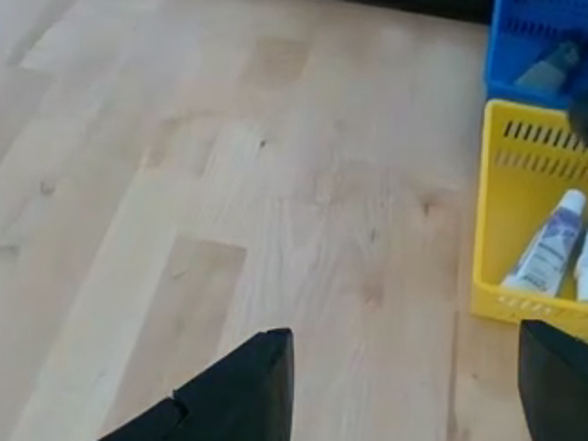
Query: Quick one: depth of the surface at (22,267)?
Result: 386 mm.
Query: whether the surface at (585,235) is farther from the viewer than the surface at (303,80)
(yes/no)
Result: No.
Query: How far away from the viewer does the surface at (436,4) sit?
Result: 536 mm.
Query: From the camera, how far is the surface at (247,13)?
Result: 539 mm.
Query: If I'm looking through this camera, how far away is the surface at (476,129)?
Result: 459 mm.
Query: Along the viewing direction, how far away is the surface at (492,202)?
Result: 415 mm.
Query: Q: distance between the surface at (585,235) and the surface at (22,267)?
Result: 374 mm.
